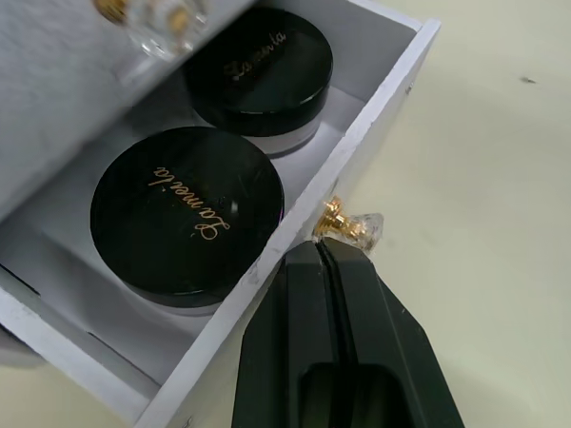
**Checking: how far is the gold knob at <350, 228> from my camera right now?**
roughly 12.4 centimeters

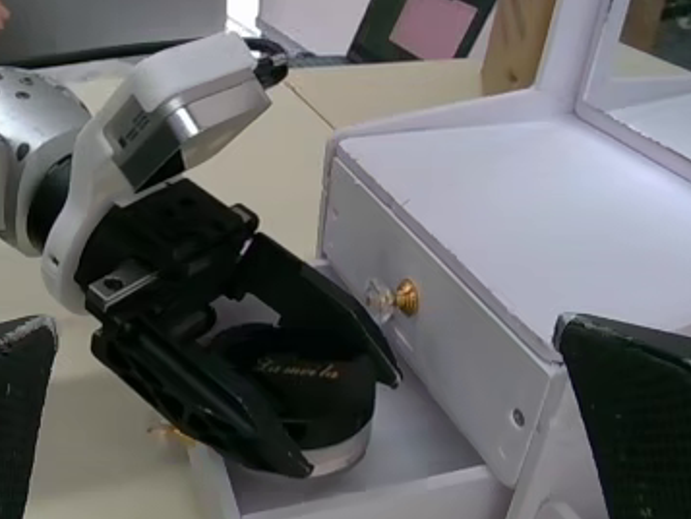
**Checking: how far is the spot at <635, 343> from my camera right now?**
roughly 9.2 centimeters

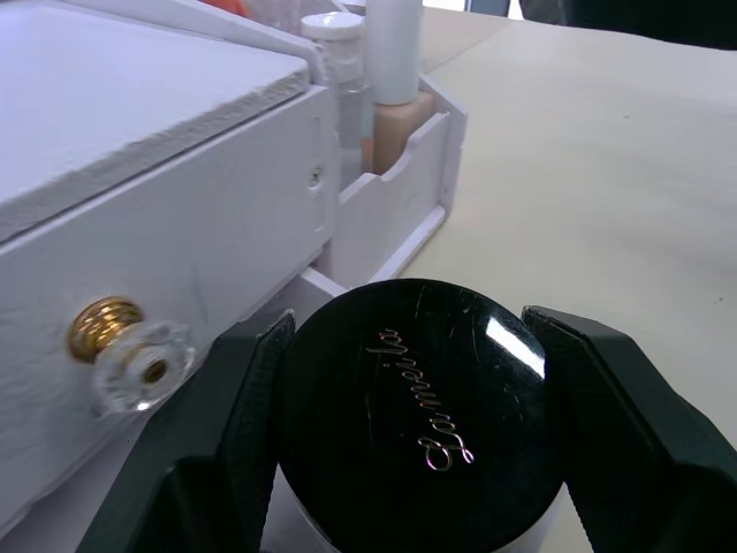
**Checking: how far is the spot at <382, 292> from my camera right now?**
roughly 8.7 centimeters

